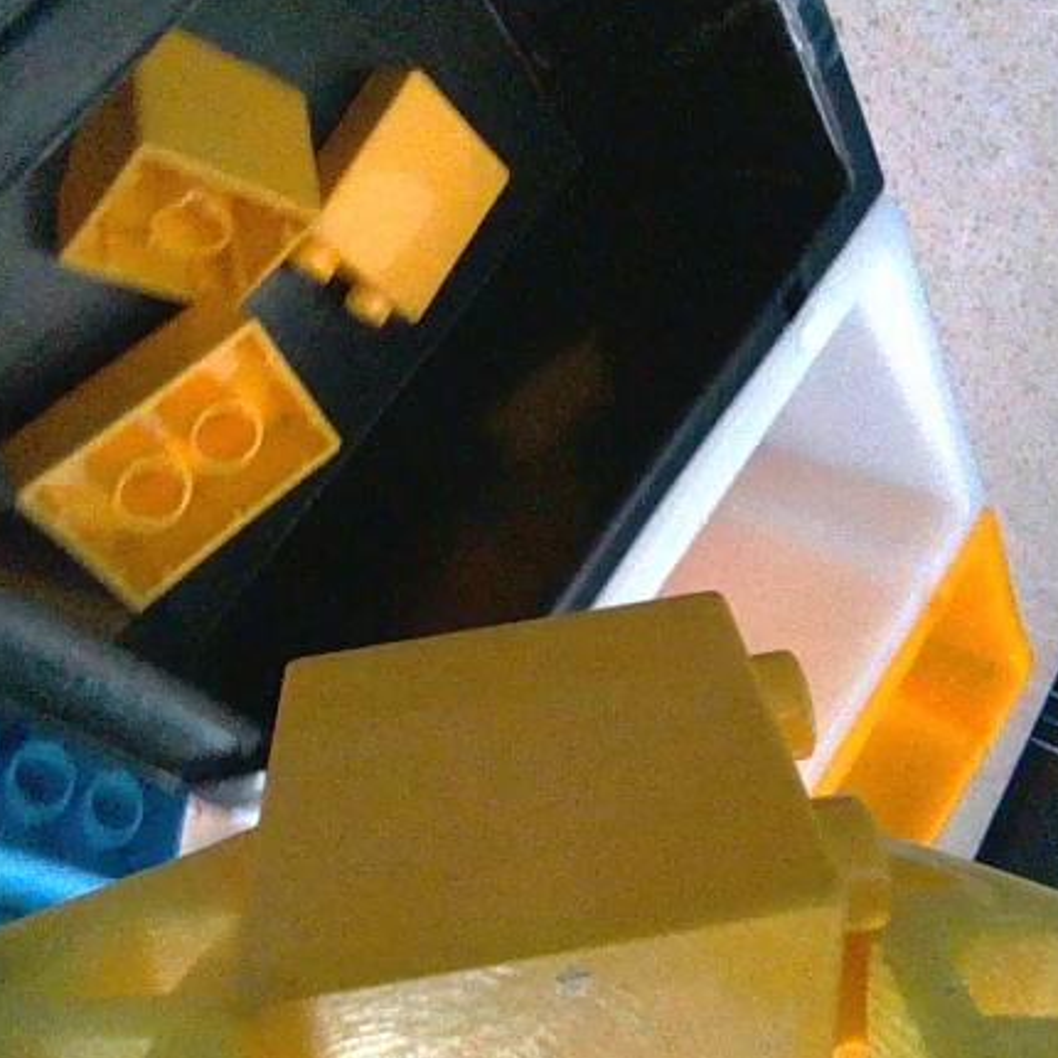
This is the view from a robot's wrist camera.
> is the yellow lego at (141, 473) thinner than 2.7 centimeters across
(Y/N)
N.
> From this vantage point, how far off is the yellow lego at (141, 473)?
166 millimeters.
